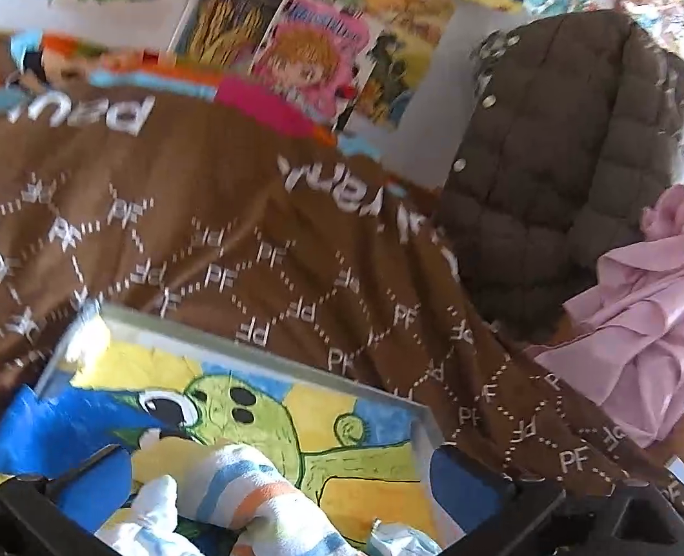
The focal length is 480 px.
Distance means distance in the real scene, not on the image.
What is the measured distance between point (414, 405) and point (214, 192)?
12.91 inches

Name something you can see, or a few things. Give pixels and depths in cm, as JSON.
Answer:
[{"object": "brown patterned bed cover", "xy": [147, 226], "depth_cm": 47.3}, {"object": "pink garment", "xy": [676, 316], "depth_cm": 49.4}, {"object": "dark quilted jacket", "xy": [566, 161], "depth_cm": 74.2}, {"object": "shallow box", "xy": [424, 429], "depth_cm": 47.1}]

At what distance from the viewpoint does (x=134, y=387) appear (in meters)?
0.364

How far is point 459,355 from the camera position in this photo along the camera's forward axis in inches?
22.10

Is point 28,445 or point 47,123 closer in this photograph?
point 28,445

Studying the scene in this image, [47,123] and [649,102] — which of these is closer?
[47,123]

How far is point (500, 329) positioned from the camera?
2.500 feet

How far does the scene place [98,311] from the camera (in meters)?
0.382

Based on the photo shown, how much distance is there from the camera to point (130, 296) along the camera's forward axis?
43.1cm

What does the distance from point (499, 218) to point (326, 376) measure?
49.1 centimetres

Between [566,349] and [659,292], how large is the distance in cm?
15.2

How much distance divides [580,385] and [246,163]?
50.0 cm

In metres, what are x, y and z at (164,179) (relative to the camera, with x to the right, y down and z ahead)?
(-0.198, -0.116, 0.515)

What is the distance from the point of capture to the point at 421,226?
2.182ft

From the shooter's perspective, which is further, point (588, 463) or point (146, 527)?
point (588, 463)

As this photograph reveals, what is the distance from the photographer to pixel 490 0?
97.6 centimetres

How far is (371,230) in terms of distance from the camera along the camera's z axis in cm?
63.0

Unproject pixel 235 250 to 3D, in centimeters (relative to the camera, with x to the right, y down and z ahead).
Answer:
(-11.7, -3.2, 52.4)
